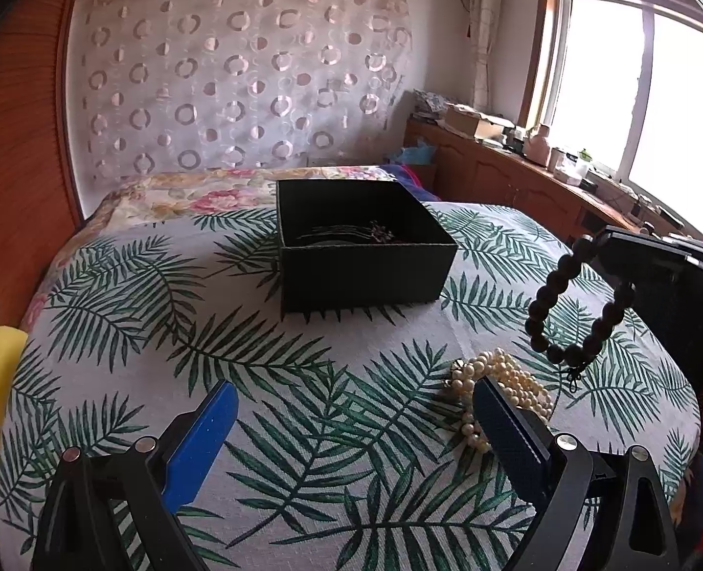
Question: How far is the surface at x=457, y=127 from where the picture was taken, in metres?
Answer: ~1.639 m

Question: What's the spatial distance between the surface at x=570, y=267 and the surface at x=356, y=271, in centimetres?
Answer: ~13.4 cm

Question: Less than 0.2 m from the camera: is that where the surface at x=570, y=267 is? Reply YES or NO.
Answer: YES

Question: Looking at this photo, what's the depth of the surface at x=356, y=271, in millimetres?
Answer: ~204 mm

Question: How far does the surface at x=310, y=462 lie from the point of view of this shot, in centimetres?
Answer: ~13.5 cm

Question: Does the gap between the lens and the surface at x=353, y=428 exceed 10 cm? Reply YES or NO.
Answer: YES

